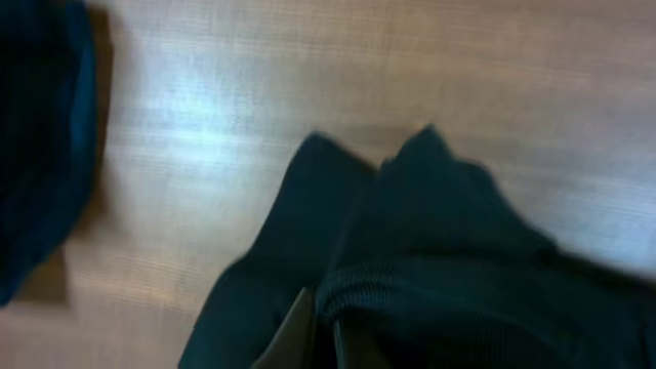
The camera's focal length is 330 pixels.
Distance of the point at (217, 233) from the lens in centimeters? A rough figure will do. 24 centimetres
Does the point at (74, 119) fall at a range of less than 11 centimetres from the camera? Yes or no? no
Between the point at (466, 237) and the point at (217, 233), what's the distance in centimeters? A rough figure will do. 17 centimetres
